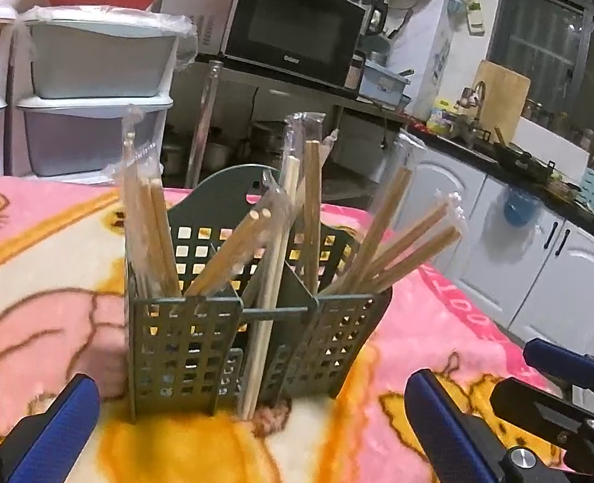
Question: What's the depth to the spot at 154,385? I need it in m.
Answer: 0.218 m

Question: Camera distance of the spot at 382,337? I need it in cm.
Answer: 39.1 cm

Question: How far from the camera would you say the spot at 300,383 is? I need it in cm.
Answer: 28.1 cm

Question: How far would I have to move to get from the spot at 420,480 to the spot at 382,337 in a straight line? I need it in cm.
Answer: 17.1 cm

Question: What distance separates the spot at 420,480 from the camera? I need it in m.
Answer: 0.240 m

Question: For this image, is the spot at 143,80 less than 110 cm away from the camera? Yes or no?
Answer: Yes

